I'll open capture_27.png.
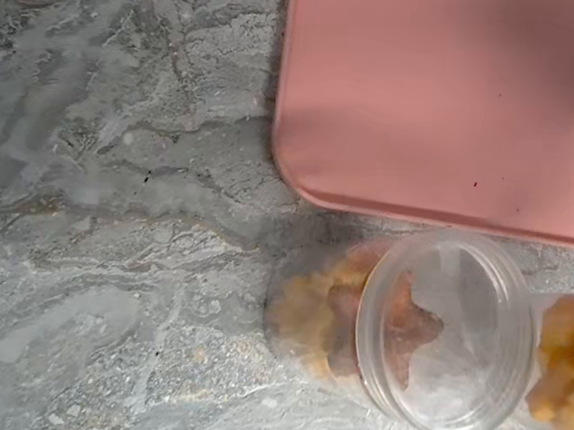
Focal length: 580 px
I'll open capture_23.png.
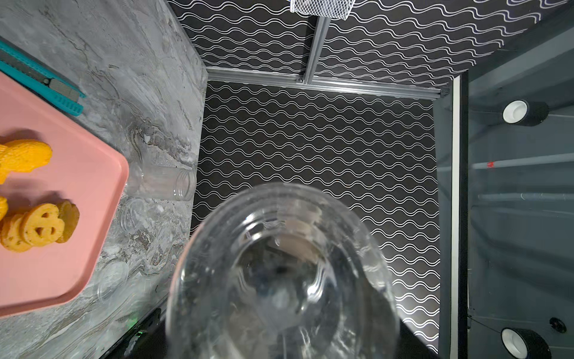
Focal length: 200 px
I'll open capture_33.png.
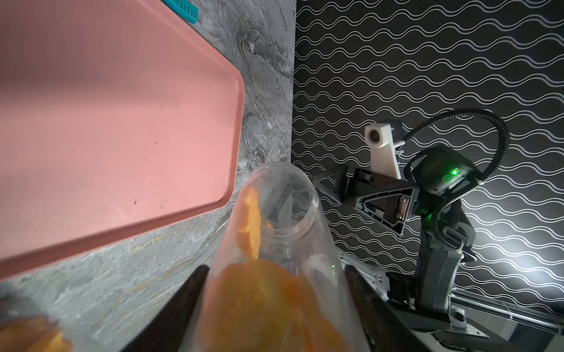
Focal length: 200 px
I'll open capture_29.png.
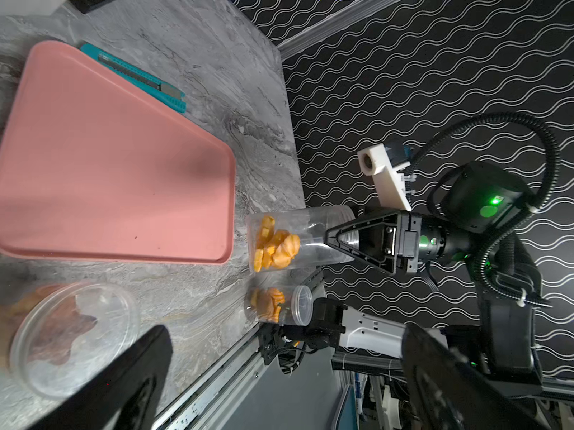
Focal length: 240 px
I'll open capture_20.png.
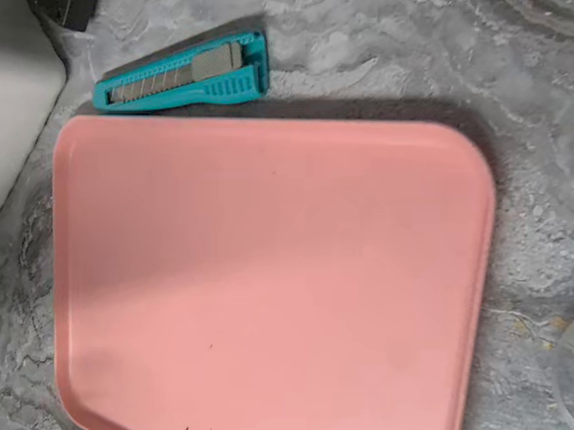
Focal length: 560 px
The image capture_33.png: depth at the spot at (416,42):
22.1 inches
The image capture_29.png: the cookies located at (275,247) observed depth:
10.4 inches
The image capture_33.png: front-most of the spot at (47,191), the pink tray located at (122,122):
the spot at (47,191)
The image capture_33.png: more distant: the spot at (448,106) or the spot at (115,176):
the spot at (448,106)
